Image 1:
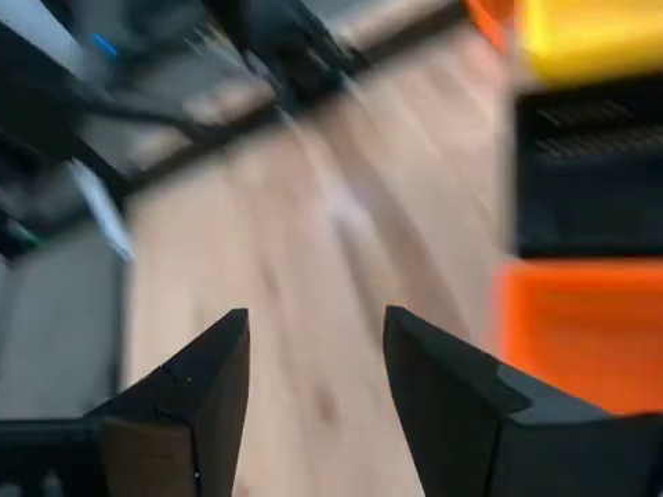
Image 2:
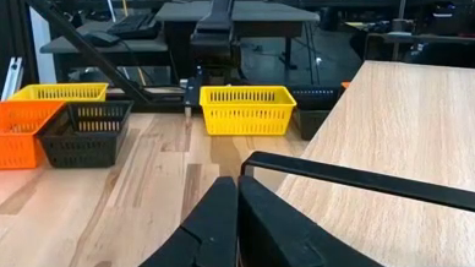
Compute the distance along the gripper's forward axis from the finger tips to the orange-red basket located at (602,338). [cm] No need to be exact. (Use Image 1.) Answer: 11cm
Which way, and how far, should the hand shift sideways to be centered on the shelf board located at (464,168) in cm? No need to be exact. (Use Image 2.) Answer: 14cm to the right
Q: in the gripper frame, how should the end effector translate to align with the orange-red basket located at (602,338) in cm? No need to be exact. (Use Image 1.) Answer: 16cm to the right; 7cm down
